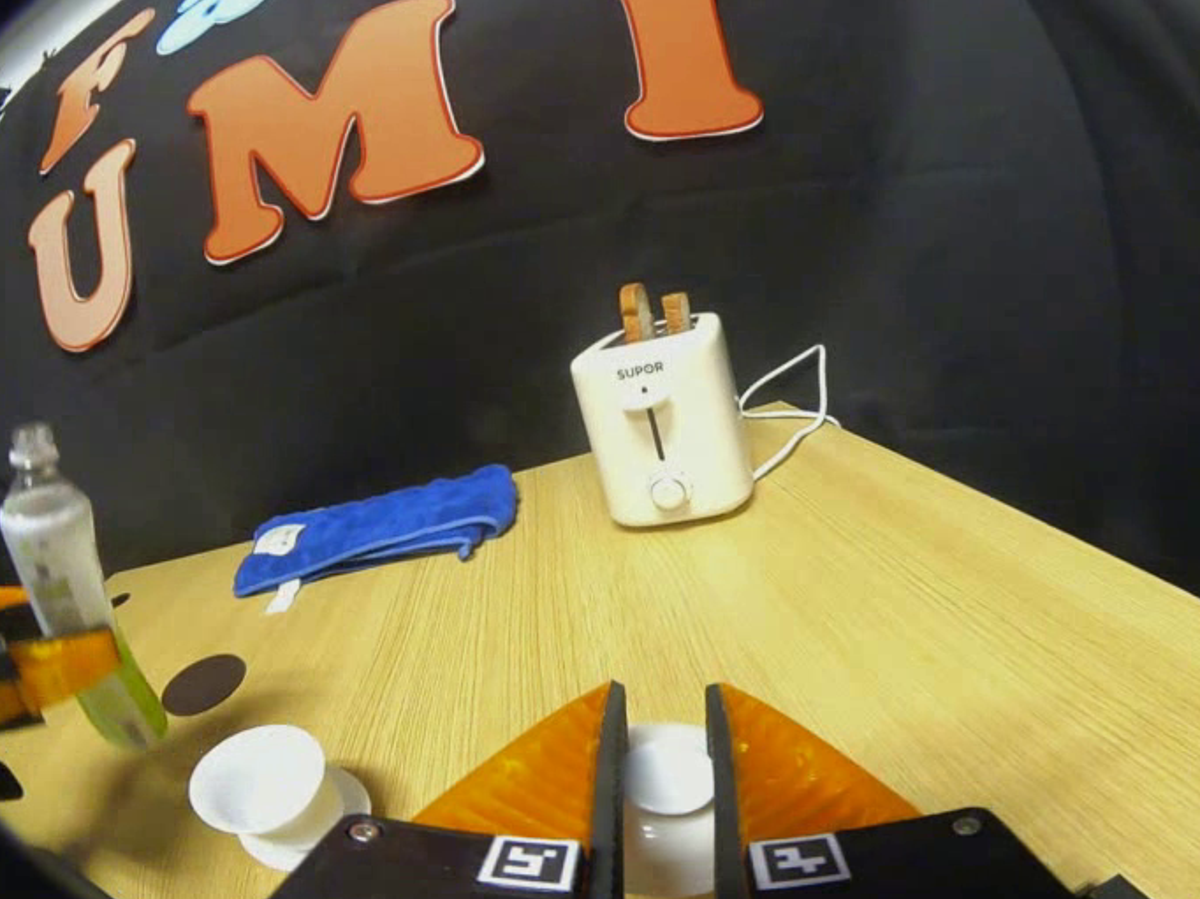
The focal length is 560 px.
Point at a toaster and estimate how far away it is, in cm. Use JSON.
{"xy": [660, 417], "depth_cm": 43.0}
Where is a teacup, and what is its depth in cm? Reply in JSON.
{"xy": [263, 785], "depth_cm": 14.9}
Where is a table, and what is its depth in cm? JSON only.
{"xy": [935, 623], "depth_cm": 26.0}
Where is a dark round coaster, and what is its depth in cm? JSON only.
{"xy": [204, 685], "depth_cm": 31.5}
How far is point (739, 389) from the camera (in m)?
0.713
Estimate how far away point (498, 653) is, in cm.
33.8
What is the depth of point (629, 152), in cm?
56.0
